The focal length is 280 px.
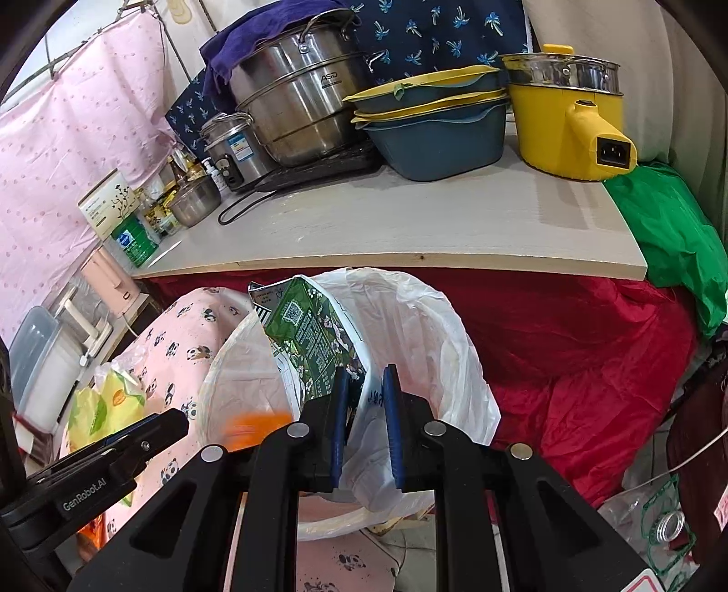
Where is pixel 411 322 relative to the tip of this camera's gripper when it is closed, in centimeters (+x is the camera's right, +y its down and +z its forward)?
(4.1, -2.2, 12.9)

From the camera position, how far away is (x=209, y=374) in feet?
0.842

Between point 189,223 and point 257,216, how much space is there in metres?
0.446

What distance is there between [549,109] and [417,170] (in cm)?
19.8

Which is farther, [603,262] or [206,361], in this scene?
[206,361]

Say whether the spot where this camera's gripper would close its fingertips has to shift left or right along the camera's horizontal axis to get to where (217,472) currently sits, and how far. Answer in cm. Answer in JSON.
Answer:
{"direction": "left", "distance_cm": 4.0}

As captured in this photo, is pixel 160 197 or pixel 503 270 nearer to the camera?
pixel 503 270

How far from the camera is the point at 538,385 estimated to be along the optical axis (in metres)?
0.510

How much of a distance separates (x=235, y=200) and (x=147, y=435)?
0.762m

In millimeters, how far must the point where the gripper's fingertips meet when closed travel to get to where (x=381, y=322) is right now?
183

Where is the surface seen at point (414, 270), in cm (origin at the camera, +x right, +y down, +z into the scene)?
(4.8, -3.5, 27.2)

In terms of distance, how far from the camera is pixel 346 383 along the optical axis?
0.108 m

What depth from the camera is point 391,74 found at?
588 millimetres

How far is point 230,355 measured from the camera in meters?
0.280

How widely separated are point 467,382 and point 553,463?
0.568 m

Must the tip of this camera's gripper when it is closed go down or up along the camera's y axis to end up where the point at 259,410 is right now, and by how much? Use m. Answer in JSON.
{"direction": "down", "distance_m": 0.085}

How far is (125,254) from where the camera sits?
75.0cm

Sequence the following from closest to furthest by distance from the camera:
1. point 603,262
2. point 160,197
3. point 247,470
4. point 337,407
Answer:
point 247,470, point 337,407, point 603,262, point 160,197

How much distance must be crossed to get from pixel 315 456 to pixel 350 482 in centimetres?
5.6

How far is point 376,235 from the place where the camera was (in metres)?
0.295

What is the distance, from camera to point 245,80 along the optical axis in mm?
357

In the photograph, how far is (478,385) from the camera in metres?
0.170

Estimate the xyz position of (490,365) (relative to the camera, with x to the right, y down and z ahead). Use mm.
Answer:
(243, 117, 507)

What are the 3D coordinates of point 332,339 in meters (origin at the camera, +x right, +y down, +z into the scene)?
(-0.017, 0.017, 0.144)

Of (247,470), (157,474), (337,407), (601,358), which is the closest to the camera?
(247,470)

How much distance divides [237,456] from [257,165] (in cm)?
77.9

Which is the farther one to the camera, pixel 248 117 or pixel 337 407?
pixel 248 117
